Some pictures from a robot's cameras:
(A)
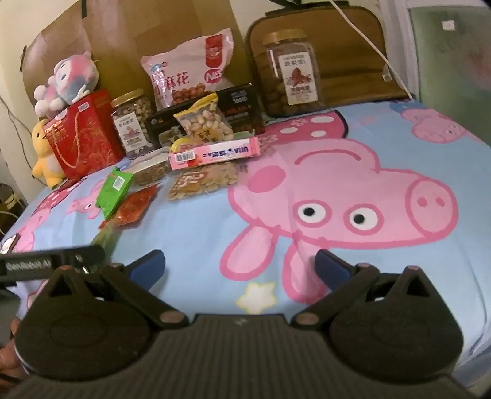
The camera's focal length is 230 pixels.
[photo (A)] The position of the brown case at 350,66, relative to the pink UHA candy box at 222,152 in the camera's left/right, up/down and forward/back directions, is 29.4 centimetres to the right, 26.8 centimetres up and 18.0 centimetres forward.
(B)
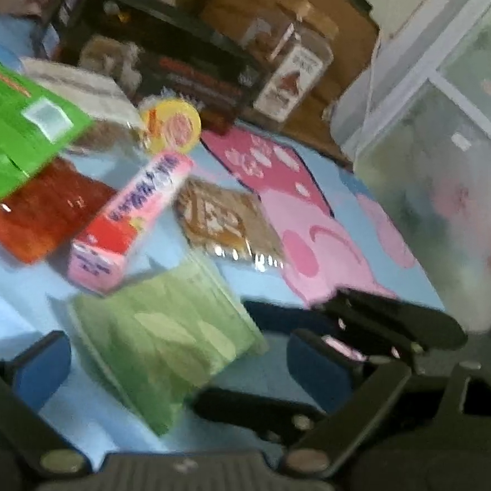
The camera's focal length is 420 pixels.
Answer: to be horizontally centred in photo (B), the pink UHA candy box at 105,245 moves right.
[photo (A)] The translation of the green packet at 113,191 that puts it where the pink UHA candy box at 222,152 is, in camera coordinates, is 14.7 centimetres to the right, 4.8 centimetres up and 0.1 centimetres forward.
